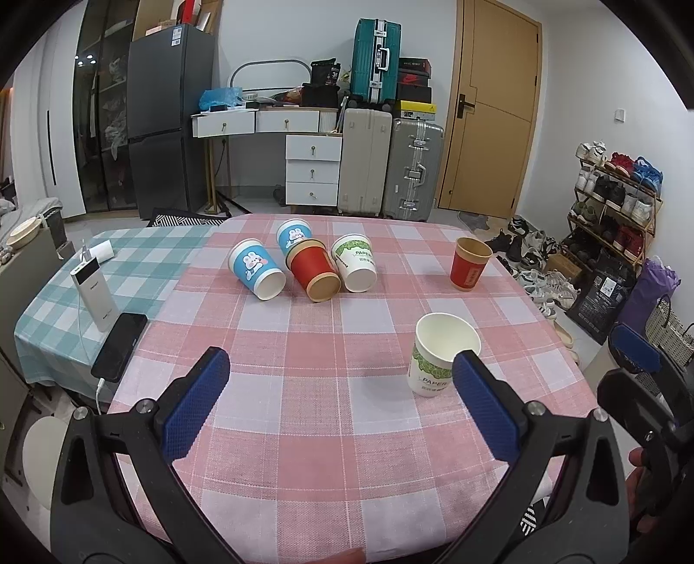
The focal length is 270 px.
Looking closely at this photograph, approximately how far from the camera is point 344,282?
0.46m

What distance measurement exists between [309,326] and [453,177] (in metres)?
2.30

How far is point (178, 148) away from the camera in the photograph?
4.609 feet

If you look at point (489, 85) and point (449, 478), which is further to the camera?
point (489, 85)

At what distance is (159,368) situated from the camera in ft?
0.90

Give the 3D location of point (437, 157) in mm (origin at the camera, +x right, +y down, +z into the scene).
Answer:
(641, -777, 1562)

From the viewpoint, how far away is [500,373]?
1.027 feet

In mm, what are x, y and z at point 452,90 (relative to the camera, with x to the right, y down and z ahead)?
(946, -1567, 1724)

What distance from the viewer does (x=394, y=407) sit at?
0.900 feet

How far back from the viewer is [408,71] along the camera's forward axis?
139.1cm

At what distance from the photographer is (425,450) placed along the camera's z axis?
0.748ft

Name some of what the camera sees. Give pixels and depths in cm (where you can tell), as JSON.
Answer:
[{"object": "wooden door", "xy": [490, 108], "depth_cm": 180.2}, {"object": "shoe rack", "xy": [615, 203]}, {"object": "dark fridge", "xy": [167, 116], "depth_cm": 126.1}]

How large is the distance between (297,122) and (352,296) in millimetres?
1425

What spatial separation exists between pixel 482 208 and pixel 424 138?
4.082ft

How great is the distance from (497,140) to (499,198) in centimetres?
60.5

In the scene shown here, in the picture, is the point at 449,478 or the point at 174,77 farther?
the point at 174,77

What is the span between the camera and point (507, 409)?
0.219 ft

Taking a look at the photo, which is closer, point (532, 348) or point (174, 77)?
point (532, 348)
